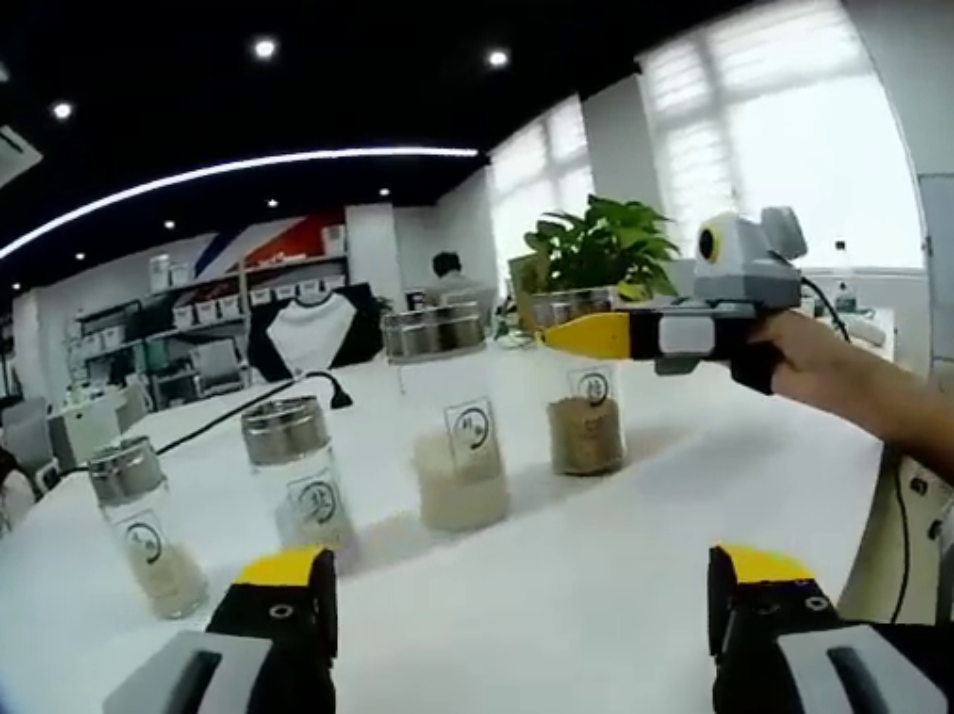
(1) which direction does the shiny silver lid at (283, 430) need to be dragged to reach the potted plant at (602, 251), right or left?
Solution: right
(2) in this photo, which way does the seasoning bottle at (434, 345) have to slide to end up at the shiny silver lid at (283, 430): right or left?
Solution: left
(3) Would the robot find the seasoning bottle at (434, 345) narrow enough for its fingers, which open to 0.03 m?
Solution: no
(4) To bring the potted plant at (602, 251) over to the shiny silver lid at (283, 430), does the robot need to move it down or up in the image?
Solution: down
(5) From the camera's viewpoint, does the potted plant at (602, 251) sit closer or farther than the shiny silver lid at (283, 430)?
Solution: farther
